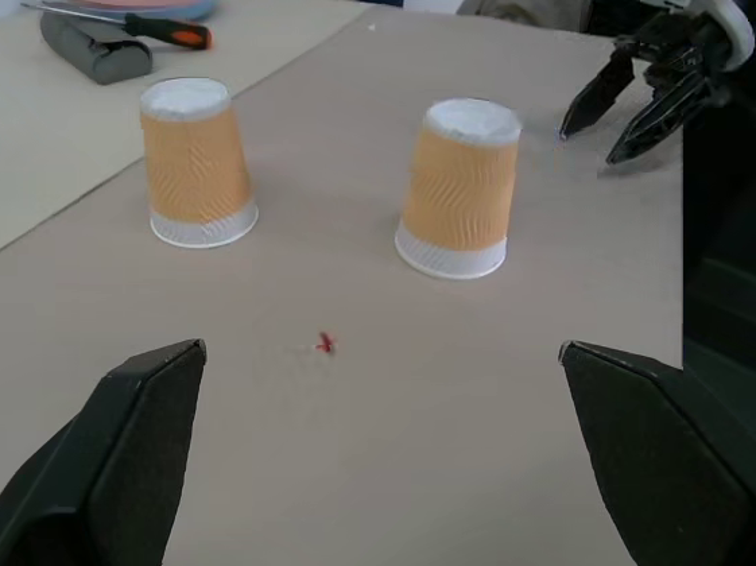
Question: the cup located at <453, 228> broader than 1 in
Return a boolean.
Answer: True

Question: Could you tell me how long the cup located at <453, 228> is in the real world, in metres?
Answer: Roughly 0.103 m

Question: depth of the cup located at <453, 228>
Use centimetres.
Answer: Roughly 30.9 cm

